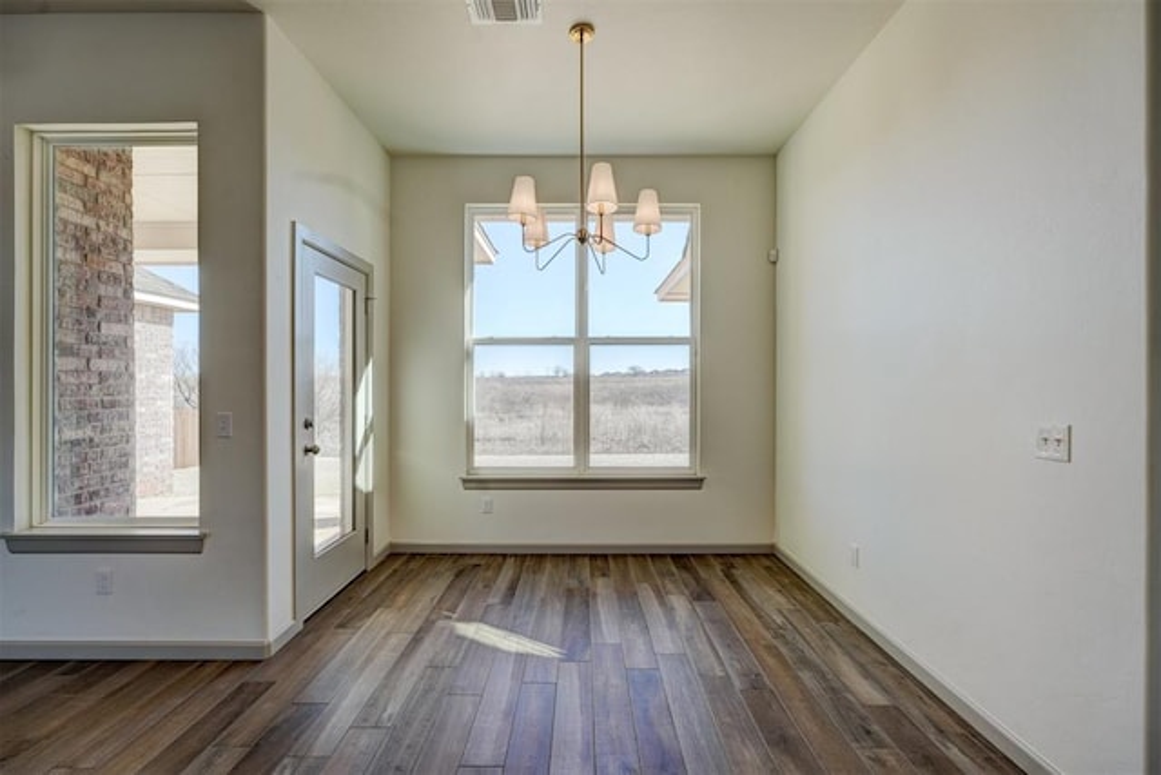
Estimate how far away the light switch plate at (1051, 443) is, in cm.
168.2
